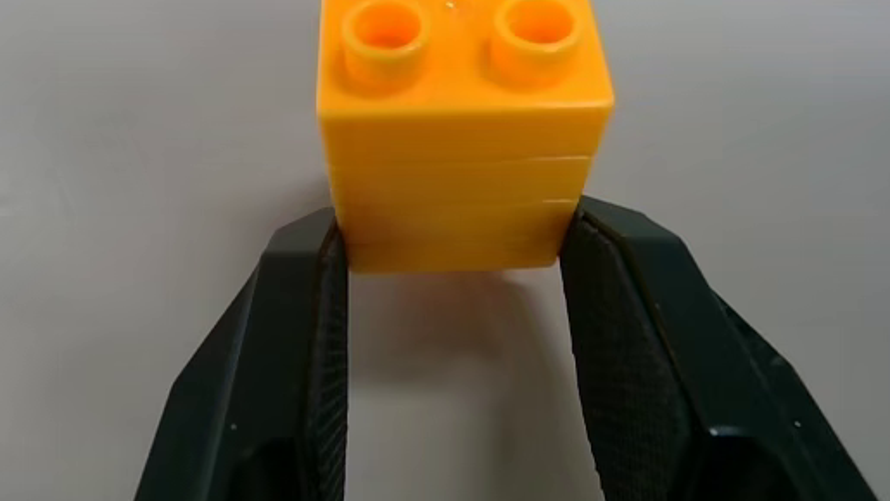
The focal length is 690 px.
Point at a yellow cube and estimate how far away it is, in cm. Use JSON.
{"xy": [462, 104], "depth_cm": 7.7}
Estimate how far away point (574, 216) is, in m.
0.10
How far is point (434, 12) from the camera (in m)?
0.08
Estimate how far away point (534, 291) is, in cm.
9.9
